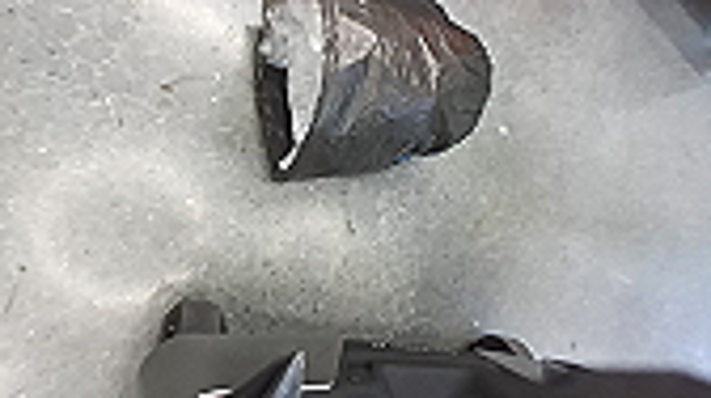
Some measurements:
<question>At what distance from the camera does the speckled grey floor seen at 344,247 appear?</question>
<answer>0.694 metres.</answer>
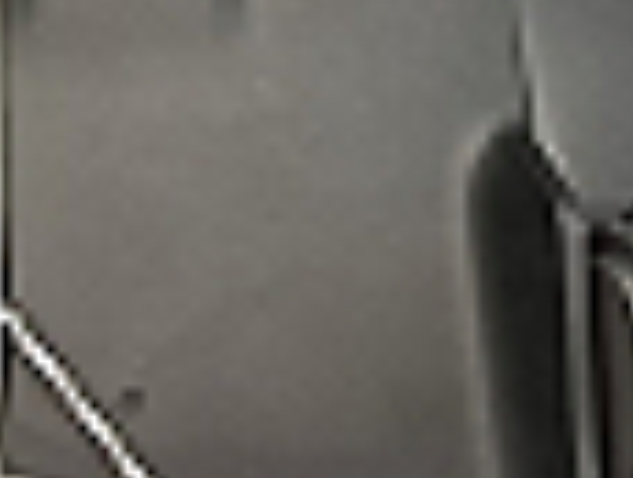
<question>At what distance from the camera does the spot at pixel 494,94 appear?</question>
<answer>0.461 metres.</answer>
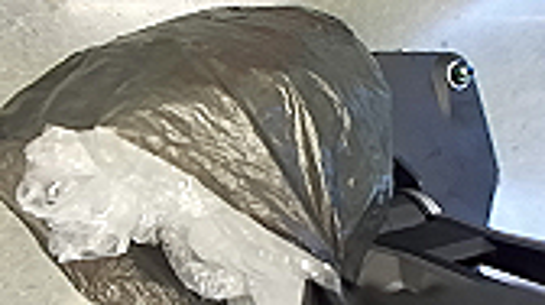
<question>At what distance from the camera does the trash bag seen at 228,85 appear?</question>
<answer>0.142 metres.</answer>
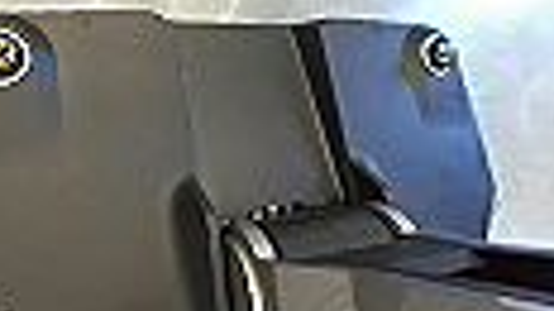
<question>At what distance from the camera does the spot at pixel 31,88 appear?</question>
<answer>0.387 metres.</answer>
